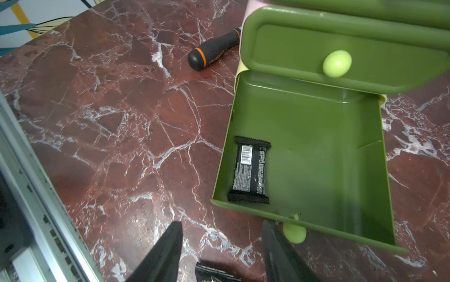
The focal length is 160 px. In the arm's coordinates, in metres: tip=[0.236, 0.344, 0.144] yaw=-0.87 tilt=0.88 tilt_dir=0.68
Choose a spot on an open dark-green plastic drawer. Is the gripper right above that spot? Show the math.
Open dark-green plastic drawer: at (329, 146)
Going straight down, the gripper lands at: (219, 220)
Error right in the image ≈ 0.169 m
Error up in the image ≈ 0.098 m
Image right, in the arm's axes = (cos(yaw), sin(yaw)) = (cos(-0.87), sin(-0.87)) = (0.645, -0.764)
Image up, in the arm's axes = (-sin(yaw), cos(yaw)) = (0.764, 0.645)
Move = error right · image right + error up · image up = 0.169 · (0.645, -0.764) + 0.098 · (0.764, 0.645) = (0.184, -0.066) m
Goal = tip + move = (0.236, 0.344) + (0.184, -0.066) = (0.420, 0.278) m
Distance to move = √(0.184² + (-0.066)²) = 0.195 m
Lined up (within 0.02 m)? 0.195 ≥ 0.02, so no
